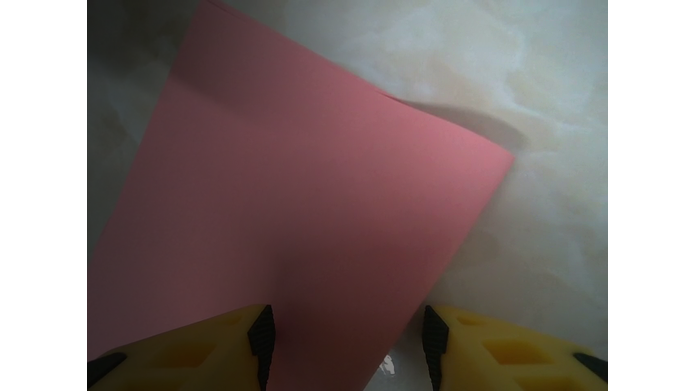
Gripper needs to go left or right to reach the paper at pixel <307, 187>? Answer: left
